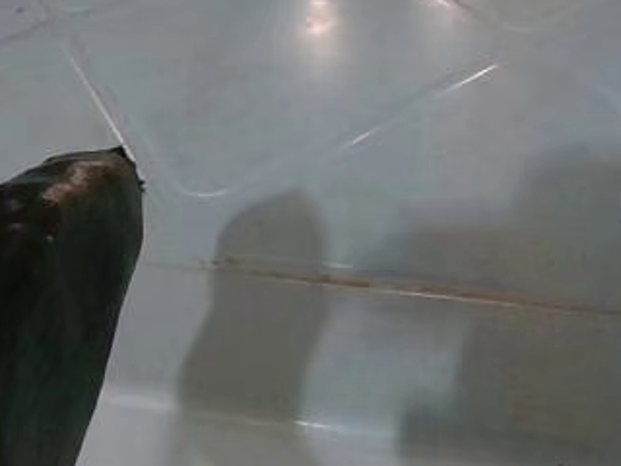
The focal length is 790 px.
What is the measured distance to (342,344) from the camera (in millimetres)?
143

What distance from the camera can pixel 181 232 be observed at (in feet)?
0.552

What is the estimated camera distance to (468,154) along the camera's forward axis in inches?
7.09

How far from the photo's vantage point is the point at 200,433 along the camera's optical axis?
0.138 metres

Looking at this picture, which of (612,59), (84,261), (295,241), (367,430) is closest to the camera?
(84,261)

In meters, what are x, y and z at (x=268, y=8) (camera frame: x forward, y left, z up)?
(0.243, 0.013, 0.070)

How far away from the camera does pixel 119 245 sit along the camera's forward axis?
3.84 inches

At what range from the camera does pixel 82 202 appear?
8.5 centimetres

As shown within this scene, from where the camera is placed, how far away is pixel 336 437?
0.131 m

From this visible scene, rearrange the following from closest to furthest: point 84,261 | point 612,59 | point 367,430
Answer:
point 84,261, point 367,430, point 612,59

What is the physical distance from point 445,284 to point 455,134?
1.91 inches

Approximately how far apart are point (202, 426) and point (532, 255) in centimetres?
6.9

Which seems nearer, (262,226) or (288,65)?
(262,226)

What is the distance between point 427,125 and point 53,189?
123 mm

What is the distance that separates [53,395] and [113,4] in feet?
0.656

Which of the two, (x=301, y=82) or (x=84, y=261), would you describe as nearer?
(x=84, y=261)

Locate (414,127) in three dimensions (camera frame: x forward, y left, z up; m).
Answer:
(0.190, -0.025, 0.026)

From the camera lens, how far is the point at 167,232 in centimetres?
16.9

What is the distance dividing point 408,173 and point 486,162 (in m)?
0.018

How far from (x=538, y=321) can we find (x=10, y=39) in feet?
0.590

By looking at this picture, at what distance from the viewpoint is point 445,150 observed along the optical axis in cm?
18.2

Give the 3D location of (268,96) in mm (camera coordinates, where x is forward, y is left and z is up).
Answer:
(205, 11, 36)

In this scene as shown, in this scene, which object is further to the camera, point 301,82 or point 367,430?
point 301,82
